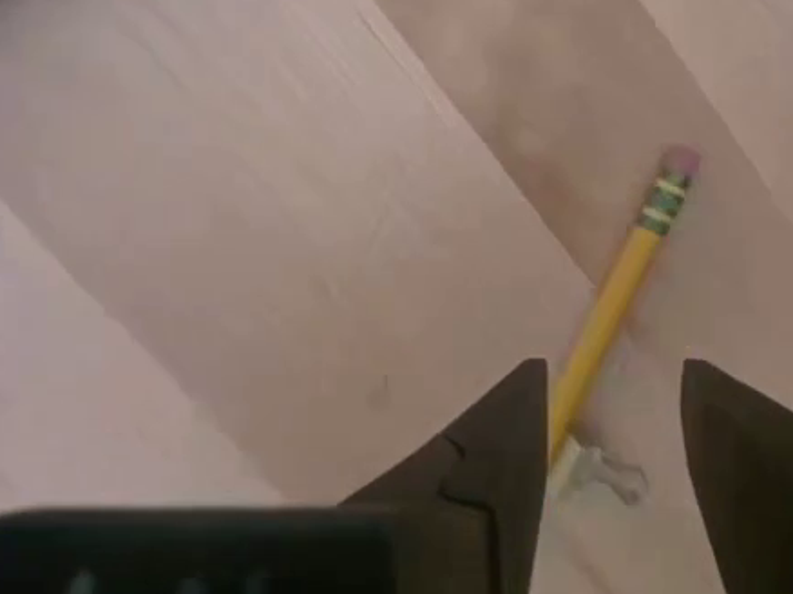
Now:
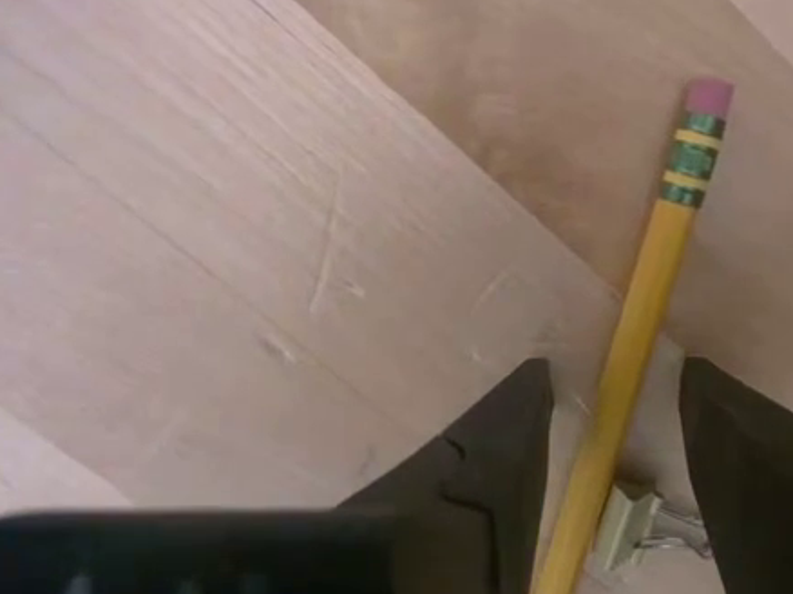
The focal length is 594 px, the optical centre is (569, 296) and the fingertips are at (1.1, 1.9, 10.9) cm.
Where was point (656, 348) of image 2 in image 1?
[617, 334]
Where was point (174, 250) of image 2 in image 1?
[271, 207]
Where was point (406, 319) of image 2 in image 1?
[436, 282]
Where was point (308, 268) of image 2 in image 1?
[368, 233]
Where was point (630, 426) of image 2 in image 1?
[587, 394]
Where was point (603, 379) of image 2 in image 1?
[573, 353]
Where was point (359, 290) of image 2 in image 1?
[403, 254]
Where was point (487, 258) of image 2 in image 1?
[505, 247]
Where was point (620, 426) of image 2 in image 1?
[577, 392]
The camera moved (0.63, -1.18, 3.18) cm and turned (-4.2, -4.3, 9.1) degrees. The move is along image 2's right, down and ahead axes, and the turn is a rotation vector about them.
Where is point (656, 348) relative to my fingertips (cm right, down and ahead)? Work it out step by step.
In image 1: (617, 334)
Lens distortion: small
Without the rotation = (617, 334) rotated by (4.2, 4.3, -9.1) degrees = (664, 279)
Disparity in y = 279 - 348 = -69 px
Pixels from centre = 279 - 296 = -17 px
Depth = (focal length × move down - pixels from centre × move ahead) / disparity = (594 × (-1.18) - (-17) × 3.18) / (-69) = (-700.92 - (-54.06)) / (-69) = -646.86 / (-69) = 9.4 cm
Right of the camera = (x - centre x) × depth / focal length = (656 - 569) × 9.4 / 594 = 1.4 cm
Down from the camera = (y - centre y) × depth / focal length = (348 - 296) × 9.4 / 594 = 0.8 cm
From the fingertips = (right, down, depth) - fingertips = (1.4, 0.8, 9.4) - (1.1, 1.9, 10.9) = (0.3, -1.1, -1.5) cm
Between the fingers? maybe
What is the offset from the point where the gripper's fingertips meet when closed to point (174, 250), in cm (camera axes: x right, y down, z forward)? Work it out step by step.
In image 1: (271, 207)
Lens distortion: small
Without the rotation = (271, 207) rotated by (4.2, 4.3, -9.1) degrees = (309, 210)
Disparity in x = 309 - 174 = 135 px
Pixels from centre = 309 - 569 = -260 px
Depth = (focal length × move right - pixels from centre × move ahead) / disparity = (594 × 0.63 - (-260) × 3.18) / 135 = (374.22 - (-826.8)) / 135 = 1201.02 / 135 = 8.9 cm
Right of the camera = (x - centre x) × depth / focal length = (174 - 569) × 8.9 / 594 = -5.9 cm
Down from the camera = (y - centre y) × depth / focal length = (250 - 296) × 8.9 / 594 = -0.7 cm
From the fingertips = (right, down, depth) - fingertips = (-5.9, -0.7, 8.9) - (1.1, 1.9, 10.9) = (-7.0, -2.6, -2.0) cm
Between the fingers? no
